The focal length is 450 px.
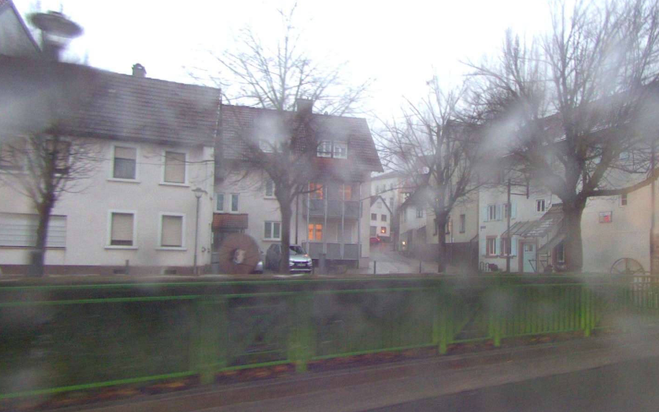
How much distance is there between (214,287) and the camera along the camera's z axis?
4.57 metres

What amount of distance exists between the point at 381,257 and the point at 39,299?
3672 mm

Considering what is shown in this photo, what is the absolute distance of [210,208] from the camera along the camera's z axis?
28.3 metres

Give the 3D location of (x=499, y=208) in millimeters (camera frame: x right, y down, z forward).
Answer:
(11272, 152, 29645)

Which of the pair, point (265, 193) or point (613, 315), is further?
point (265, 193)

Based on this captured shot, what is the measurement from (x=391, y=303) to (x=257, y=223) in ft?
83.2

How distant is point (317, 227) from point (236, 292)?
87.4 ft

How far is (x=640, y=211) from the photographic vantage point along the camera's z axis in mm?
20249

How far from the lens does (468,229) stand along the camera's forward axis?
35737 mm

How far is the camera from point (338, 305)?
514cm

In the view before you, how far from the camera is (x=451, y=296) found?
6.01 meters

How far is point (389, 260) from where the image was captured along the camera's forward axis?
585 centimetres

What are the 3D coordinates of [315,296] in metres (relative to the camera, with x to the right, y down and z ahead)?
(-0.16, 1.00, 5.17)

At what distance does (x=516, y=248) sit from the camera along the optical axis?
27.8 metres

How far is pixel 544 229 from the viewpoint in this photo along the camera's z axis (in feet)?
77.1

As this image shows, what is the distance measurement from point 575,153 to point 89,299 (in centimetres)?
1088

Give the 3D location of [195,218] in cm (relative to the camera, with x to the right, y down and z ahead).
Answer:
(-642, 60, 2228)

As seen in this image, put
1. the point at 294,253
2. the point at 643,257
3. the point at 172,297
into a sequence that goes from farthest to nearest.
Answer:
the point at 294,253, the point at 643,257, the point at 172,297

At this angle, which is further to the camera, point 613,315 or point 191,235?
point 191,235

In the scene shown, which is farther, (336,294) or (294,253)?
(294,253)

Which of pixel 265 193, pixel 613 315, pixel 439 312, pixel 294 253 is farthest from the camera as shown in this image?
pixel 265 193

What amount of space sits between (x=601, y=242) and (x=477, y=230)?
33.2 feet

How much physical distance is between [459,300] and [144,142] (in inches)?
757
